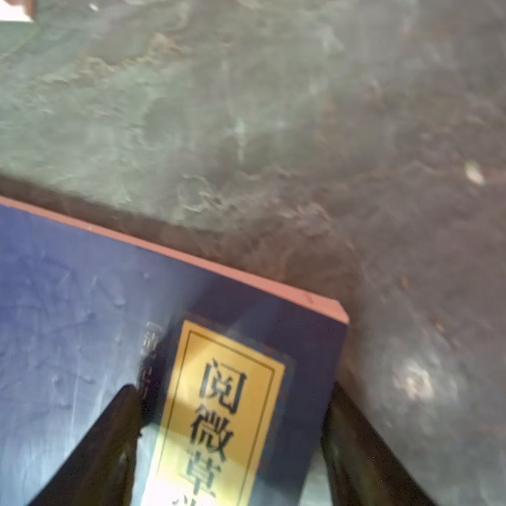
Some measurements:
Along the camera's viewing axis, the book at [70, 310] is 10.2 cm out.
To point straight at the book at [70, 310], the robot's hand shifts in its camera picture up.
The left/right gap between the gripper fingers and the book at [70, 310] measures 5.0 cm left.
